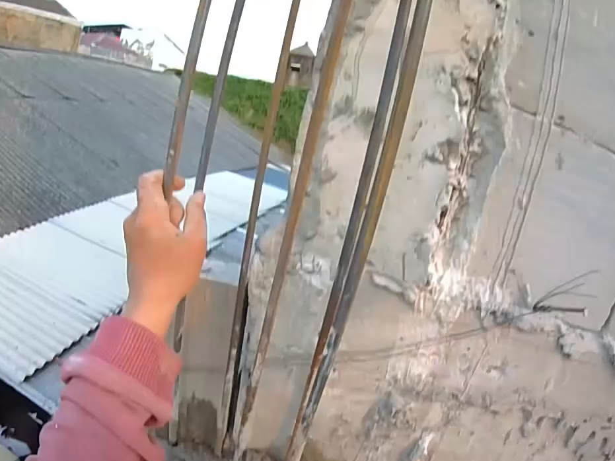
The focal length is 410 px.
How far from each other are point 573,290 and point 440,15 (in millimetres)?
321

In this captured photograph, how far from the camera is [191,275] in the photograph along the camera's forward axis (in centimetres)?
33.5

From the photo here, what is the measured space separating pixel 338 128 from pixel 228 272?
0.213m

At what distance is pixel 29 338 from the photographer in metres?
1.808

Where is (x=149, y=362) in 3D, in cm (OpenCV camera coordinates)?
(-12.4, 10.0, 28.8)

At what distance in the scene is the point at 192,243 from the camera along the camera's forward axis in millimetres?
336

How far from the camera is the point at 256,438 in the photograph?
1.632 feet

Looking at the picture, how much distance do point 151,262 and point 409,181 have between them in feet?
0.795

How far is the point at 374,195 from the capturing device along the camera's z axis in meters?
0.280

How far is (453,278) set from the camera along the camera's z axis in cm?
40.3

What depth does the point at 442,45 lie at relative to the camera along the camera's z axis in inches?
13.76

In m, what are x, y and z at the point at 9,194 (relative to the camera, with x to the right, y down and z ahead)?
(-2.747, -0.433, 3.036)

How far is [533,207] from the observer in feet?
1.224

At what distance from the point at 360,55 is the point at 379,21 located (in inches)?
1.62

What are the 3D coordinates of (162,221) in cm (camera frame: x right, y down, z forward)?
(-11.9, -0.9, 32.1)

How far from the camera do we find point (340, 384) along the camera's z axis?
443 millimetres
